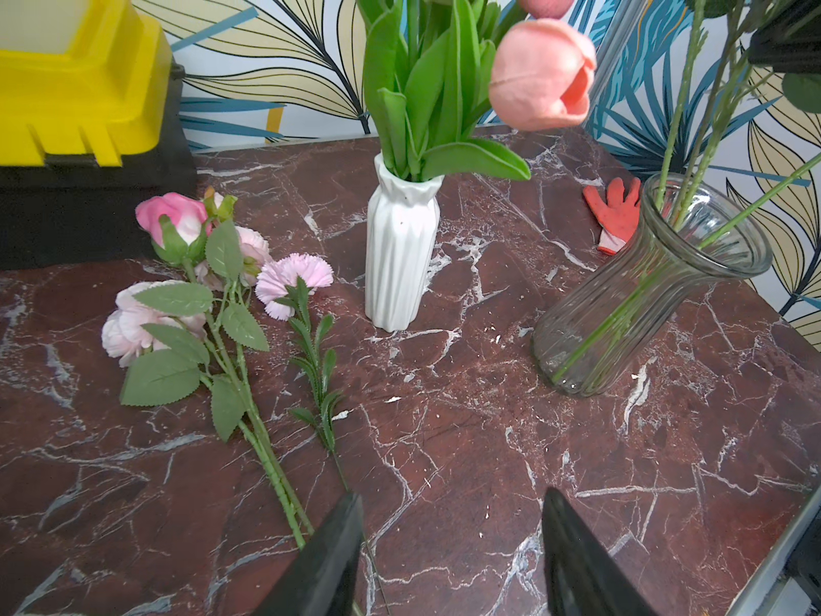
Distance from the fingertips to the toolbox located at (53, 79): thirty-six centimetres.
